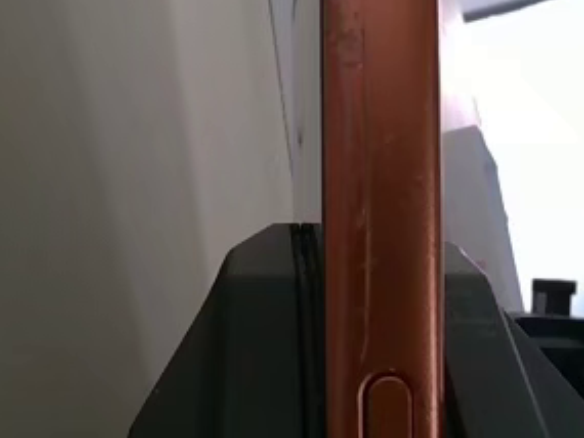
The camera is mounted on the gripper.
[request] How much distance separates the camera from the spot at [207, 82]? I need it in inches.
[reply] Depth: 8.0 inches.
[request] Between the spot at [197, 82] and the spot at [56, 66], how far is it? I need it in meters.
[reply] ~0.059 meters
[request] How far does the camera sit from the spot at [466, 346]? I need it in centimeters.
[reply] Estimated at 7.2 centimeters.
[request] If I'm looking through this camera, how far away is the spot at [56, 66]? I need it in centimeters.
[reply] Somewhere near 14.3 centimeters.
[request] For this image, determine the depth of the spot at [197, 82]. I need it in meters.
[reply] Close to 0.198 meters.
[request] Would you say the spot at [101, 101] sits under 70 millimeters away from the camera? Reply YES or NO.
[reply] NO
